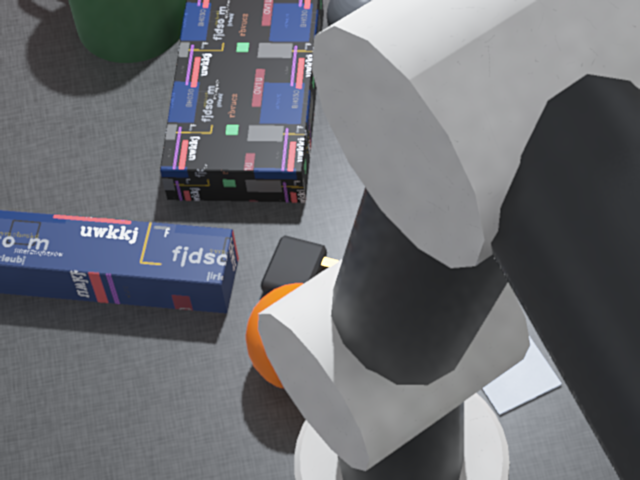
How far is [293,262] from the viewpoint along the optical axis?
114.8 centimetres

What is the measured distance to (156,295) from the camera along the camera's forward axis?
113.8cm

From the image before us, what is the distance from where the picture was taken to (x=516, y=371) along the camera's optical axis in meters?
1.101

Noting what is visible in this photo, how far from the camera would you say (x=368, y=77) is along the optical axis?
1.930ft

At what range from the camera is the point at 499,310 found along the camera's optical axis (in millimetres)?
884

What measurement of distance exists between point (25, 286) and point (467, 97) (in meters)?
0.648

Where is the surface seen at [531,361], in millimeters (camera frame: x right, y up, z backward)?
(139, -80, -1104)

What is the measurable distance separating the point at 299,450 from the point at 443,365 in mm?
221

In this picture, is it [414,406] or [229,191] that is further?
[229,191]

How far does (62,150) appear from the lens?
4.051 feet

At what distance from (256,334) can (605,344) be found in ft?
1.782

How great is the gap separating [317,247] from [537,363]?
17.1cm

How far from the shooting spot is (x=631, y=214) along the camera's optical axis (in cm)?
55.1

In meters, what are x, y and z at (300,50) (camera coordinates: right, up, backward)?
(-0.014, 0.138, -1.223)

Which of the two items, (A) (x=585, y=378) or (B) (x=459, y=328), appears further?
(B) (x=459, y=328)

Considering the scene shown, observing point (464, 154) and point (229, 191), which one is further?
point (229, 191)

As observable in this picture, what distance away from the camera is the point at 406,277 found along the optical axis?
0.729 metres
